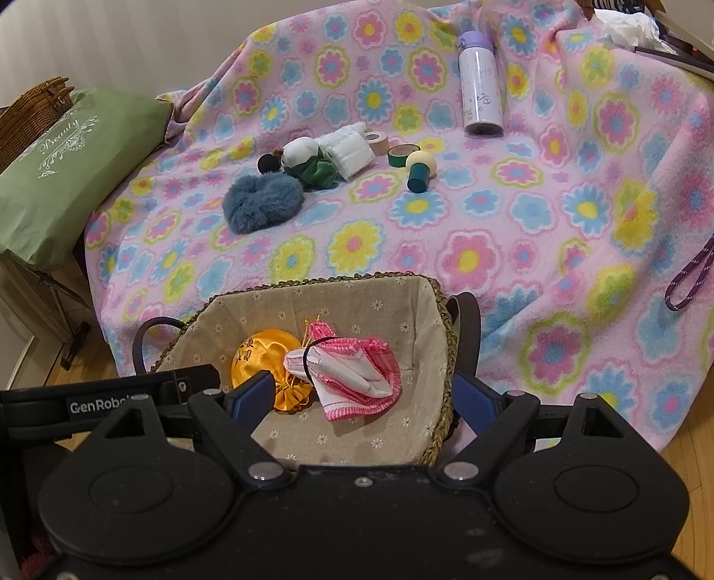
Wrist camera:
> Which is nearer in depth, the spot at [432, 99] or the cloth located at [353, 379]? Use a full sentence.
Looking at the spot at [432, 99] and the cloth located at [353, 379], what sits nearer the lens is the cloth located at [353, 379].
> How far is the spot at [531, 196] from me, looking through this camera? Use centimetres. Use a full sentence.
From the lens, the spot at [531, 196] is about 31.9 cm away.
> Straight-line distance, the cloth located at [353, 379] to the spot at [328, 302]? Use centimetres. Use a full sentence.
In the real scene, the cloth located at [353, 379] and the spot at [328, 302] are separated by 8.7 cm, point to point.
> How far off is the spot at [432, 99] from the spot at [144, 122]? Use centimetres. Use a full sentence.
Measured in 3D, the distance from the spot at [144, 122] to the spot at [432, 99] is 57.6 cm.
> Would you say the spot at [175, 57] is behind the spot at [382, 238], depth-wise, from the camera's view?
yes
